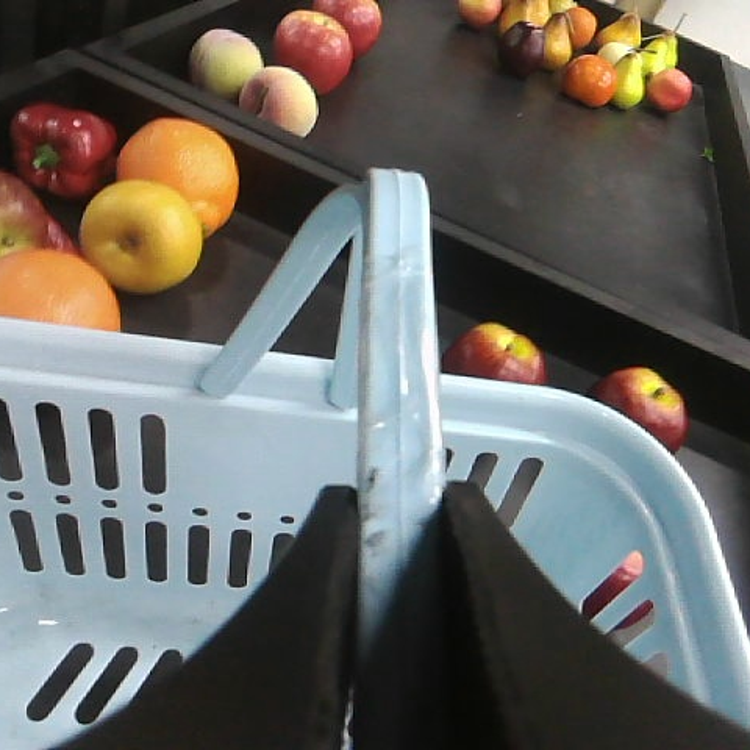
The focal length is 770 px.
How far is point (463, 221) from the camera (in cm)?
69.7
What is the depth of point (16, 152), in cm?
59.3
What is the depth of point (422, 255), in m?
0.14
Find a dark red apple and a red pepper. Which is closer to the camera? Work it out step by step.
Dark red apple: pixel (311, 39), depth: about 90.8 cm
Red pepper: pixel (64, 147), depth: about 59.3 cm
Comparison: 59.3 < 90.8
Closer to the camera: red pepper
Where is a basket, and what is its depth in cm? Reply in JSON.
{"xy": [116, 483], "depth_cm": 28.1}
